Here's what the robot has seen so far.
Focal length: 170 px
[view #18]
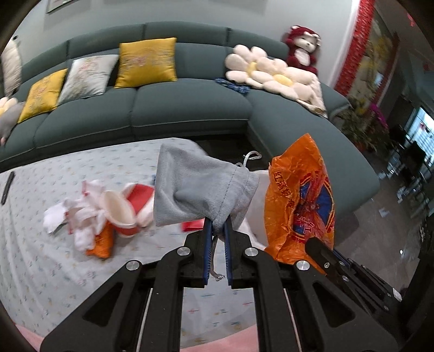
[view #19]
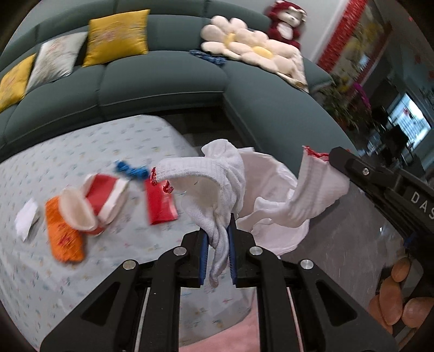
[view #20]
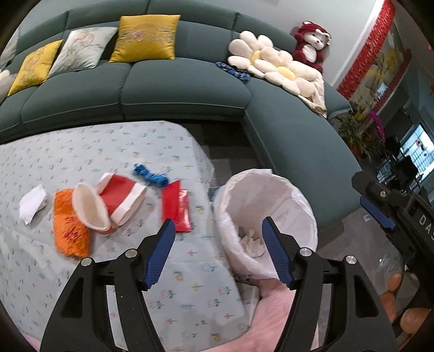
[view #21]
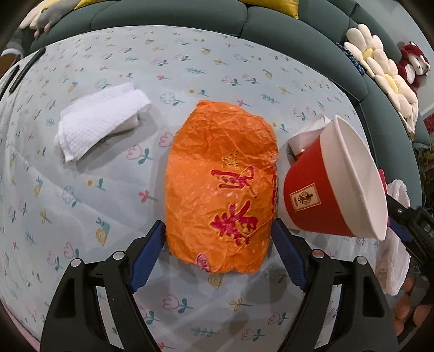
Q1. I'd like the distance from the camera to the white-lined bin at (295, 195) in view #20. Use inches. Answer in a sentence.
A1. The distance from the camera to the white-lined bin at (295, 195) in view #20 is 15.6 inches.

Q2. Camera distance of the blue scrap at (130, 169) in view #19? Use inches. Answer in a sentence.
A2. The distance from the camera to the blue scrap at (130, 169) in view #19 is 12.2 inches.

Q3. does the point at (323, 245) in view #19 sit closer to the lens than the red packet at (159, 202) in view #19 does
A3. No.

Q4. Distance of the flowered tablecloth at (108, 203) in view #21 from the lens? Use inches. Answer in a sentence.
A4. The estimated depth of the flowered tablecloth at (108, 203) in view #21 from the camera is 4.5 inches.

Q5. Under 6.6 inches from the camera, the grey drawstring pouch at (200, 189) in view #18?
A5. Yes.

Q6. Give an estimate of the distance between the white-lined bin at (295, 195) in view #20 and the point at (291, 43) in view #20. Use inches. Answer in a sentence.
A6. The direct distance between the white-lined bin at (295, 195) in view #20 and the point at (291, 43) in view #20 works out to 64.5 inches.

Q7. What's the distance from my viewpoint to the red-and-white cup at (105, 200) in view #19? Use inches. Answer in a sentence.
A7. Relative to the camera, the red-and-white cup at (105, 200) in view #19 sits at a depth of 9.7 inches.

